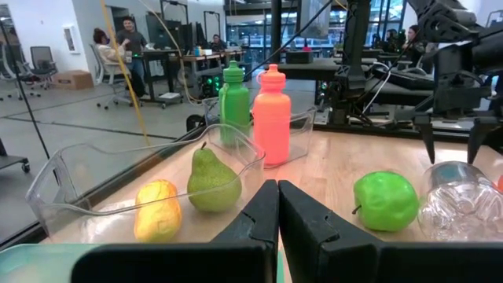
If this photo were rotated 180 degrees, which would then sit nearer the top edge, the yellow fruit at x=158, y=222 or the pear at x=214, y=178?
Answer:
The yellow fruit.
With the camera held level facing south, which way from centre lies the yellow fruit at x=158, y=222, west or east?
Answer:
East.
